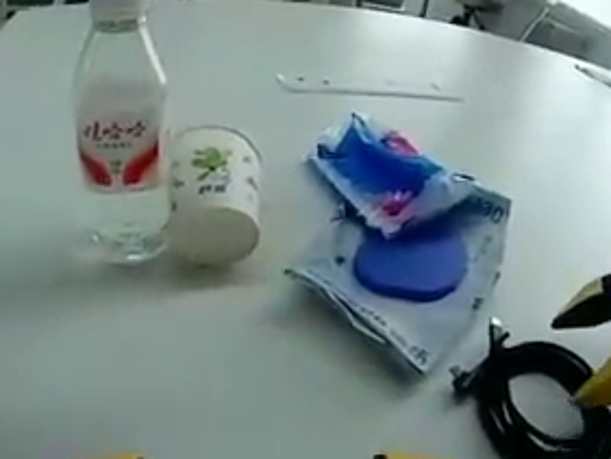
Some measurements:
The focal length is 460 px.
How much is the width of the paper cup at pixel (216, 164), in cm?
5.6
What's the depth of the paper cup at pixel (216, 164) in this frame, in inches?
11.2
